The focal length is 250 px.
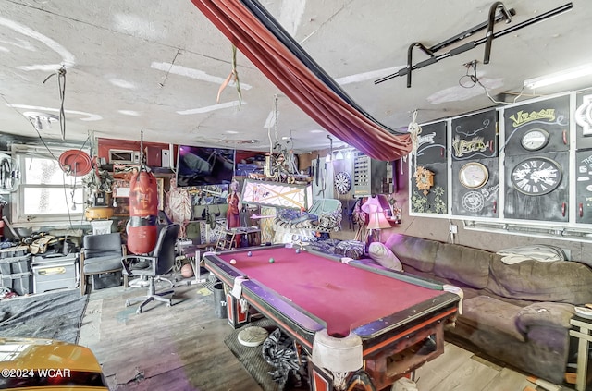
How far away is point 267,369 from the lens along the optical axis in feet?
7.93

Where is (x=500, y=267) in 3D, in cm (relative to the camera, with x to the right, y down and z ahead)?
(246, 87, 305)

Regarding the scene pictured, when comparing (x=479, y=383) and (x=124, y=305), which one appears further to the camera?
(x=124, y=305)

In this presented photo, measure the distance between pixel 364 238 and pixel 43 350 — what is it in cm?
463

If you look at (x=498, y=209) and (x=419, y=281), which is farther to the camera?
(x=498, y=209)

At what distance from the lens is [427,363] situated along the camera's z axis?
2.51 metres

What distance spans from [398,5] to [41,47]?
7.37 feet

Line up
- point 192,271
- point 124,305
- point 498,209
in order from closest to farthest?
1. point 498,209
2. point 124,305
3. point 192,271

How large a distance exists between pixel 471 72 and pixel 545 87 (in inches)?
43.3

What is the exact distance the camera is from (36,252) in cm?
422

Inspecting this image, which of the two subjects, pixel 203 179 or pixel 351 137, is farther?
pixel 203 179

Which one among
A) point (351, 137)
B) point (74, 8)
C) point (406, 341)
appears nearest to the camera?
point (74, 8)

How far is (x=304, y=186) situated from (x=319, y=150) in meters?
3.34

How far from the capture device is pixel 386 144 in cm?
208

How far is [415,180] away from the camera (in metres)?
4.04

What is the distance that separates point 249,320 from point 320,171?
12.5 ft

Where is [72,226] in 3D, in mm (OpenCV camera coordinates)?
(-4336, 610, 4941)

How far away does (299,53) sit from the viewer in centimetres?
116

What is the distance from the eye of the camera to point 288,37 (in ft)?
3.48

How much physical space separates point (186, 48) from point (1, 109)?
9.93ft

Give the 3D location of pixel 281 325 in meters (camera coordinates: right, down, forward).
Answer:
(-0.10, 0.87, 1.70)

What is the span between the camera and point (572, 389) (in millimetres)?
2125

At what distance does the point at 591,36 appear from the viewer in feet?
5.26
